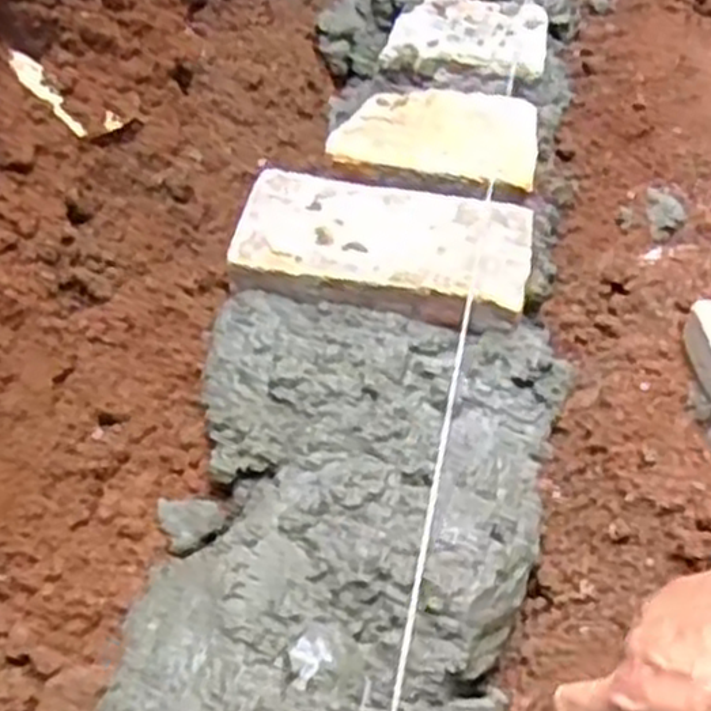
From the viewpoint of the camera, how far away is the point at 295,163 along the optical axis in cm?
89.5

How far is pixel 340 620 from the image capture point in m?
0.644

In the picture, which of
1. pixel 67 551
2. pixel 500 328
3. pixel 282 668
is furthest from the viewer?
pixel 500 328

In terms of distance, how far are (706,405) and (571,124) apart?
328mm

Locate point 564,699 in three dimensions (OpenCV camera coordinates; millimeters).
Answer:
(103, 168, 511)

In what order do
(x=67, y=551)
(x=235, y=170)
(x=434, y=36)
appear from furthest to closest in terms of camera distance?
(x=434, y=36), (x=235, y=170), (x=67, y=551)

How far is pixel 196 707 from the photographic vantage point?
0.614 meters

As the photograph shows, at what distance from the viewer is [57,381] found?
696 mm

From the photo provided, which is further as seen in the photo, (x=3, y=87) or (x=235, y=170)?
(x=235, y=170)

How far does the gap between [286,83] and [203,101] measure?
9.7 cm

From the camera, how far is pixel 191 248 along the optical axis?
79.5cm

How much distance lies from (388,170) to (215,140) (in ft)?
0.458

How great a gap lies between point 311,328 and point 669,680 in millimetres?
379

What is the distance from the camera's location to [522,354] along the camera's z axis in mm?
756

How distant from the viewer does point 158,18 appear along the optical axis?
0.783 m

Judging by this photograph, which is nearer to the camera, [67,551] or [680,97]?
[67,551]

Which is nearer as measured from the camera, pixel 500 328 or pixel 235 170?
pixel 500 328

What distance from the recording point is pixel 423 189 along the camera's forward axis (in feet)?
2.717

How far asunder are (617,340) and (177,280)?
1.112ft

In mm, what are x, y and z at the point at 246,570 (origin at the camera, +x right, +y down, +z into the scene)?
(-65, 130, 654)

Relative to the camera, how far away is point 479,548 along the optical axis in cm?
65.9

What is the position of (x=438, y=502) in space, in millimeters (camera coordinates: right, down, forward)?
(55, 95, 680)

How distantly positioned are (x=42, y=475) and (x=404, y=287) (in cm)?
27.2
